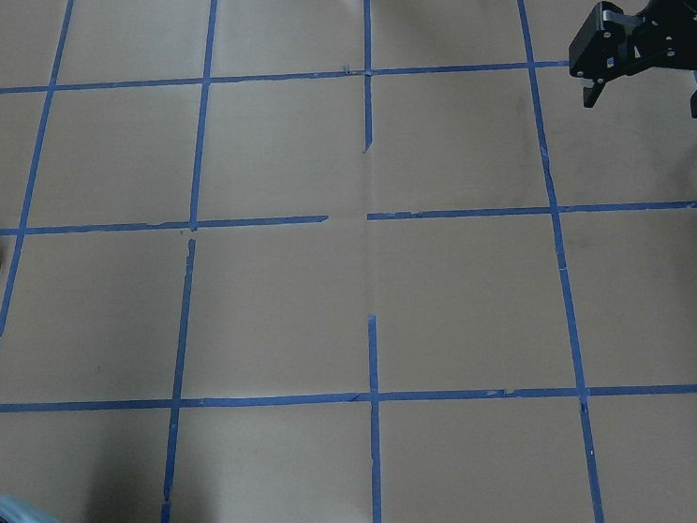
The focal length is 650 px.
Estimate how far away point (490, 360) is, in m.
0.796
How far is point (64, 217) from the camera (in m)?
0.909
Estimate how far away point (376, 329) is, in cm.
81.9
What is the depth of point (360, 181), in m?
0.907
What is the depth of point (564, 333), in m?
0.804
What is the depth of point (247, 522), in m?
0.738
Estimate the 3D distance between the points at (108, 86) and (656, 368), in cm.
85.7
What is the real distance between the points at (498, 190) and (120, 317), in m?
0.527
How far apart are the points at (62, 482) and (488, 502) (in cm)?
49.3
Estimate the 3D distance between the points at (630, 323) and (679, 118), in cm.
31.4
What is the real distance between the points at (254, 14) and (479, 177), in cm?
45.0
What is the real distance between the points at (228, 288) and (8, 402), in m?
0.298
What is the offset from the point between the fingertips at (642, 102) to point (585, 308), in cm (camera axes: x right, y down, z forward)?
3.8, 21.0, 24.7
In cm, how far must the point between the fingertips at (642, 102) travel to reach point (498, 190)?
33.2
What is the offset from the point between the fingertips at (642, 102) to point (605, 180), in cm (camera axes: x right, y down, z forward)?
9.0, 4.5, 31.9
